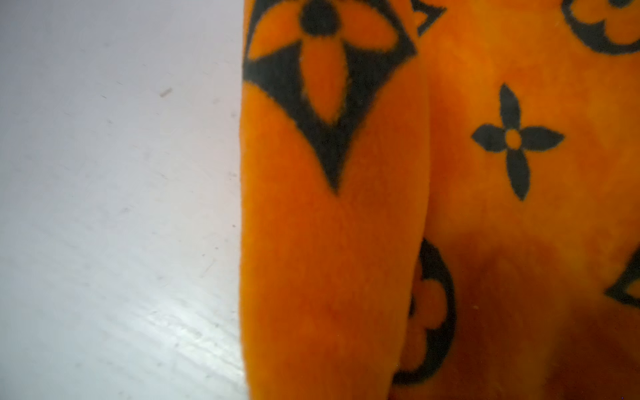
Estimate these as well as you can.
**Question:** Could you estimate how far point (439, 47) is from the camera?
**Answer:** Approx. 12.8 cm

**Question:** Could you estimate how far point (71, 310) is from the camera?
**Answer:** Approx. 11.4 cm

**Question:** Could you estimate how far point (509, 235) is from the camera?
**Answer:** Approx. 11.0 cm

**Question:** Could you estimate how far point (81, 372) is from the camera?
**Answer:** Approx. 11.0 cm

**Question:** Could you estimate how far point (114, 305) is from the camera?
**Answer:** Approx. 11.5 cm

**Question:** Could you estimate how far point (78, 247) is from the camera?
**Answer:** Approx. 12.0 cm

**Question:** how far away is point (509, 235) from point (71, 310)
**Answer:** Approx. 22.3 cm

